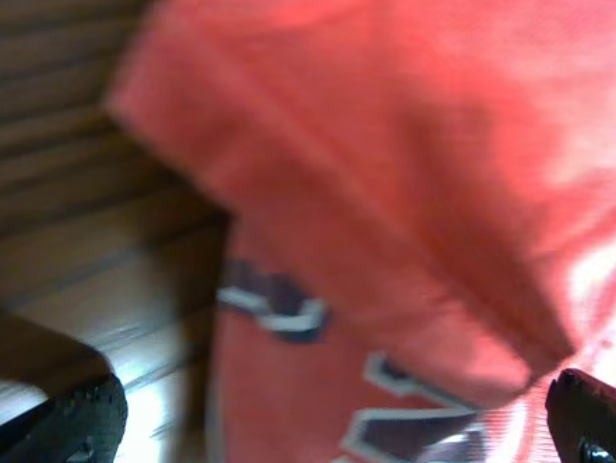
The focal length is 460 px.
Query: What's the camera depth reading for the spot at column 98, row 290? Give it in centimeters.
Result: The depth is 9.6 centimeters.
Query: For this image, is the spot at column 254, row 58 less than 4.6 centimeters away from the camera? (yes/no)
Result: No
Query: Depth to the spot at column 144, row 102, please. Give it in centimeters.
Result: Around 9.0 centimeters.
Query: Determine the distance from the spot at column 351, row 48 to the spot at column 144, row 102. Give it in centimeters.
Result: Somewhere around 4.5 centimeters.
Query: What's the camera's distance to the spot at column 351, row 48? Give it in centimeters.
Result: The depth is 9.9 centimeters.
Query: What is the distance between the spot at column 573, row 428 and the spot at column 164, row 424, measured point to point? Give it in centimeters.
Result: roughly 8.8 centimeters
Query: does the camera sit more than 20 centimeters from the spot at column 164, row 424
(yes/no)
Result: No
